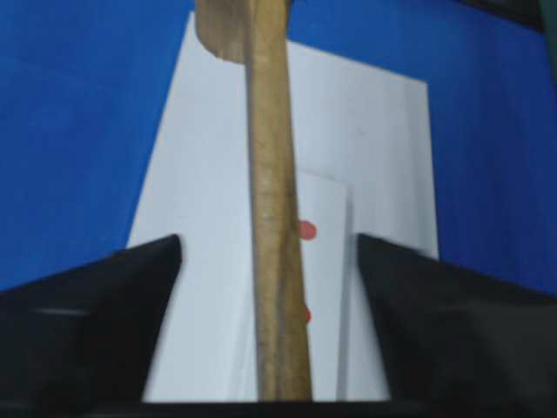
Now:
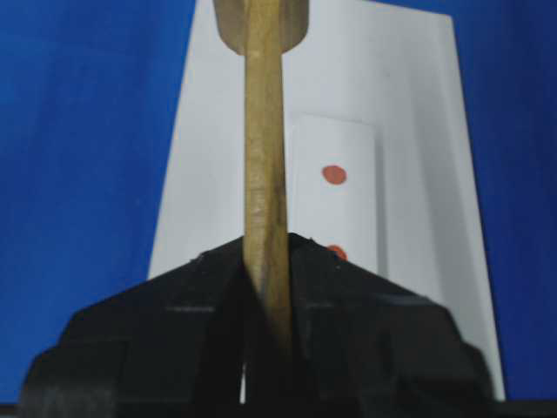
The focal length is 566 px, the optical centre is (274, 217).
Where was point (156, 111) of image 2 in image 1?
[131, 146]
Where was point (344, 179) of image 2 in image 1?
[314, 235]
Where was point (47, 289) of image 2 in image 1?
out of view
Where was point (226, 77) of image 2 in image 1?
[206, 118]
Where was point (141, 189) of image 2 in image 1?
[109, 225]
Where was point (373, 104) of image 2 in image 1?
[347, 162]
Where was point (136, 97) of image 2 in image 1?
[112, 130]
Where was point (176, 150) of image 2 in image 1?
[148, 188]
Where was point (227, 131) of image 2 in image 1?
[202, 174]
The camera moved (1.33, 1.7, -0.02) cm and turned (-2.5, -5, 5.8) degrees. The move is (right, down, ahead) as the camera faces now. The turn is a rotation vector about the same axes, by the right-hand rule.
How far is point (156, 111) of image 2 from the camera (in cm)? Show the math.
Same point in image 1: (131, 146)
Lens distortion: small
With the camera's turn undone = (131, 146) rotated by (2.5, 5, -5.8) degrees = (174, 135)
Disparity in y = 135 − 111 = 24 px
Pixels from centre = 135 − 217 = -82 px
Depth = (focal length × move down − pixels from centre × move ahead) ÷ disparity = (566 × 1.7 − (-82) × (-0.02)) ÷ 24 = (962.2 − 1.64) ÷ 24 = 960.56 ÷ 24 = 40.0 cm
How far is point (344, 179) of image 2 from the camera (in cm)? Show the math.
Same point in image 1: (314, 235)
Lens distortion: small
With the camera's turn undone = (314, 235) rotated by (2.5, 5, -5.8) degrees = (364, 204)
Disparity in y = 204 − 179 = 25 px
Pixels from centre = 204 − 217 = -13 px
Depth = (focal length × move down − pixels from centre × move ahead) ÷ disparity = (566 × 1.7 − (-13) × (-0.02)) ÷ 25 = (962.2 − 0.26) ÷ 25 = 961.94 ÷ 25 = 38.5 cm
